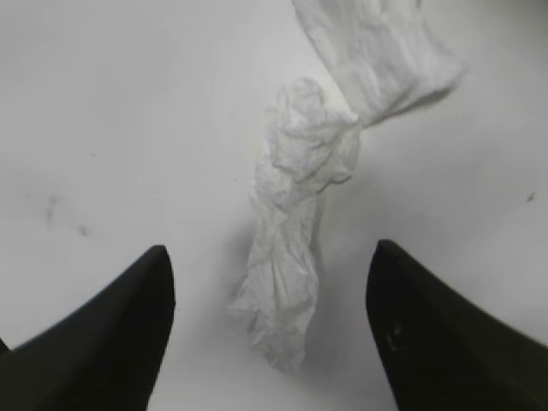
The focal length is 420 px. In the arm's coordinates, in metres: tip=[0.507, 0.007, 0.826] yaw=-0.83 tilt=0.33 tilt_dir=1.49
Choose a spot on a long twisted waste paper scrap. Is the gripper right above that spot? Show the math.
Long twisted waste paper scrap: at (294, 231)
Going straight down, the gripper lands at: (291, 241)
Gap right in the image ≈ 0.001 m
Gap up in the image ≈ 0.004 m
Image right, in the arm's axes = (cos(yaw), sin(yaw)) = (cos(-0.83), sin(-0.83)) = (0.675, -0.738)
Image up, in the arm's axes = (-sin(yaw), cos(yaw)) = (0.738, 0.675)
Move = gap right * image right + gap up * image up = 0.001 * (0.675, -0.738) + 0.004 * (0.738, 0.675) = (0.004, 0.002) m
New position = tip + move = (0.507, 0.007) + (0.004, 0.002) = (0.511, 0.009) m
Length of the move = sqrt(0.004^2 + 0.002^2) = 0.004 m
Lined up (within 0.02 m)? 0.004 < 0.02, so yes
